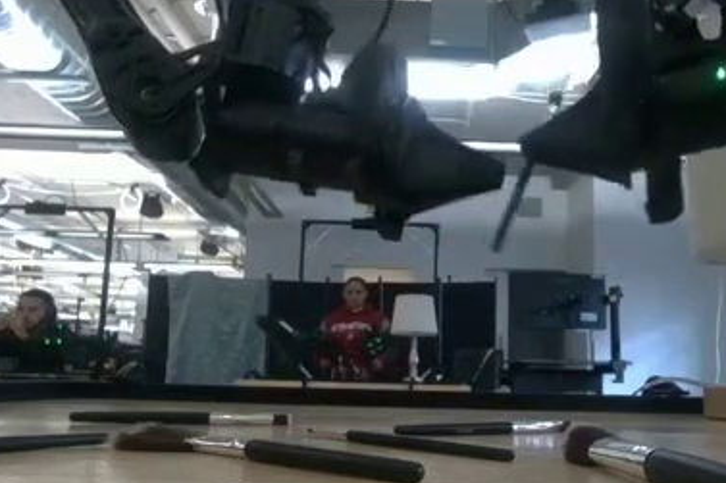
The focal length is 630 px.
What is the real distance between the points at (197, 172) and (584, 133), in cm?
26.7
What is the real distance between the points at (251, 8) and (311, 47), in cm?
4.8
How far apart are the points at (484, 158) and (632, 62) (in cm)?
12.0
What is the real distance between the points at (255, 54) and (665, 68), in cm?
27.6
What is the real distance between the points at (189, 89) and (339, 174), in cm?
11.2
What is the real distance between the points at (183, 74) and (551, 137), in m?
0.251
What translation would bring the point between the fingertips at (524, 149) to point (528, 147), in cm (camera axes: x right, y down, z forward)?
0.1, 0.2, -1.3
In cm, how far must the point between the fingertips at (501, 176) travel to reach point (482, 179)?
1.8
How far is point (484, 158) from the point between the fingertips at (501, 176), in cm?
2.0
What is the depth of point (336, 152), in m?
0.427
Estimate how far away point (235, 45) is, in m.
0.453
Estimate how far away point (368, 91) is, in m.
0.358
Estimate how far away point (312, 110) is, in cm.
43.6
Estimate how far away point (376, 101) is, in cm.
35.6
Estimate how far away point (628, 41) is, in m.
0.339
